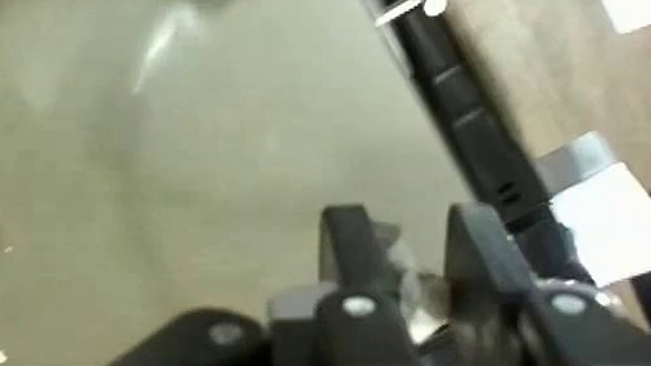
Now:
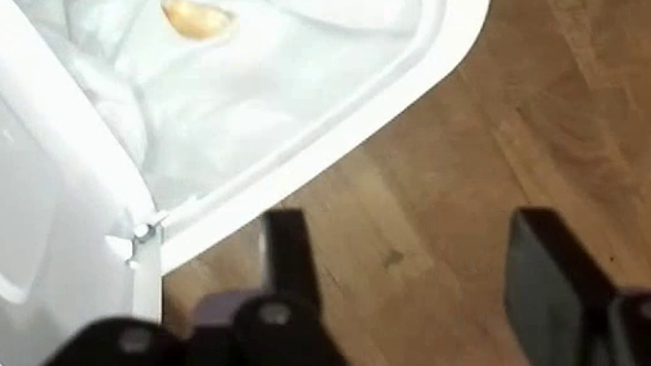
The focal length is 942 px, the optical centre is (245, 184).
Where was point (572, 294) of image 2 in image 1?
on the gripper
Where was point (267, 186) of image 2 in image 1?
out of view
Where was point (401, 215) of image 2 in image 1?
out of view
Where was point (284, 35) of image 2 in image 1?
out of view
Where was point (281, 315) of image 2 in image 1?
on the gripper
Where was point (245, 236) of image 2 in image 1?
out of view
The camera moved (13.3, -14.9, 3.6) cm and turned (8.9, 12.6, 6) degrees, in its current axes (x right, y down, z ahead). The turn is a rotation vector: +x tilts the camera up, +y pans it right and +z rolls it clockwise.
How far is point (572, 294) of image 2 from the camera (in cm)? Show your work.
In image 1: it moves with the camera, so can't triangulate
Depth by eye ≈ 14.1 cm
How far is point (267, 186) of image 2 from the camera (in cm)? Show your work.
In image 1: out of view, so can't triangulate
Depth by eye ≈ 65.3 cm
